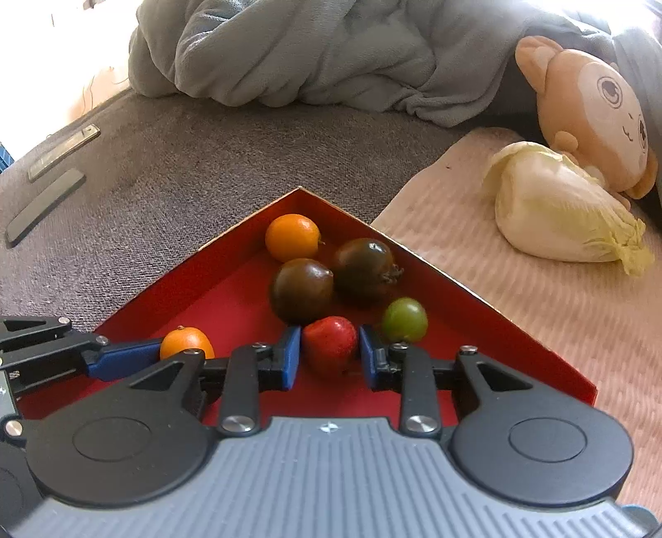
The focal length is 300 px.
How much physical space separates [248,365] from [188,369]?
1.8 centimetres

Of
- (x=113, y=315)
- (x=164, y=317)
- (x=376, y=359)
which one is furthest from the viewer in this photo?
(x=164, y=317)

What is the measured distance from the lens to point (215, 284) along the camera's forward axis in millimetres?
197

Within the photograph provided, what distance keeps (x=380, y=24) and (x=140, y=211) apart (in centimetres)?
36.7

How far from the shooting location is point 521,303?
0.184m

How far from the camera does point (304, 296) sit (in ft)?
0.528

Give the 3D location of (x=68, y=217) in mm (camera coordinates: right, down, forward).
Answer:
(-303, -48, 260)

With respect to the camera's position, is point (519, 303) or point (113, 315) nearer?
point (113, 315)

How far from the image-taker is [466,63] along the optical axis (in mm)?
290

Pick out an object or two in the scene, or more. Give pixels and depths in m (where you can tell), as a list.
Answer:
- red tray [232, 265]: 0.202 m
- red fruit [330, 346]: 0.131 m
- plush monkey [592, 112]
- pale cabbage [559, 219]: 0.181 m
- small green fruit [404, 320]: 0.159 m
- pink towel [538, 315]: 0.177 m

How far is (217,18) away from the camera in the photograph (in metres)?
0.272

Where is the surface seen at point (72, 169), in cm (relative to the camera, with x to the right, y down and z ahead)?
(-38.9, -13.5, 33.1)

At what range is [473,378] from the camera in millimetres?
75

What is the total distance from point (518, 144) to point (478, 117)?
18.7 centimetres

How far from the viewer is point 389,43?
12.56 inches

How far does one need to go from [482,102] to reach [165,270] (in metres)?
0.390

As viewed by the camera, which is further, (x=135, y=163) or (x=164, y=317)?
(x=135, y=163)

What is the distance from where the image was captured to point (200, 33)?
0.269 meters
